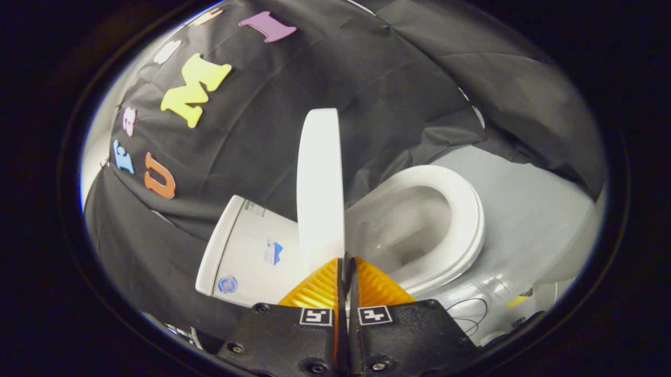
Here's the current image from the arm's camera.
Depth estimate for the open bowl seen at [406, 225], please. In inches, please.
18.1 inches
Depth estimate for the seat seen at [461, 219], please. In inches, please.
10.4 inches
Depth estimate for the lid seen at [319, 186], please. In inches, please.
5.3 inches
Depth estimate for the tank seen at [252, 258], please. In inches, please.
15.3 inches
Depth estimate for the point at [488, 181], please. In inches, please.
23.8 inches
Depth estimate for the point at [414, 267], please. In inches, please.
10.7 inches
